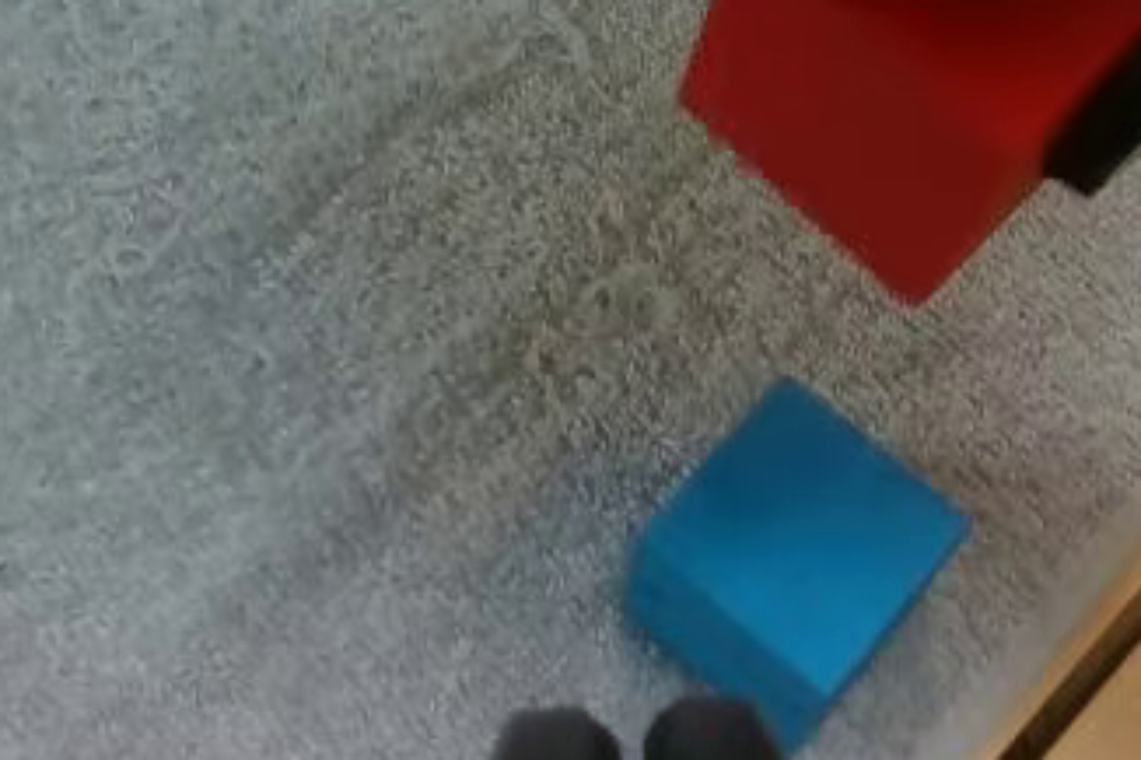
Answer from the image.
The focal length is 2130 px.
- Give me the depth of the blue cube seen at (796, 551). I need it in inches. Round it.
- 13 inches
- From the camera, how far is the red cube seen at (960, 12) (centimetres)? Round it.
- 22 centimetres
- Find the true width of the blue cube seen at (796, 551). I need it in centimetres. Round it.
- 4 centimetres
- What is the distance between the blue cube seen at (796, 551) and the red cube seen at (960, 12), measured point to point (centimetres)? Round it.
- 14 centimetres
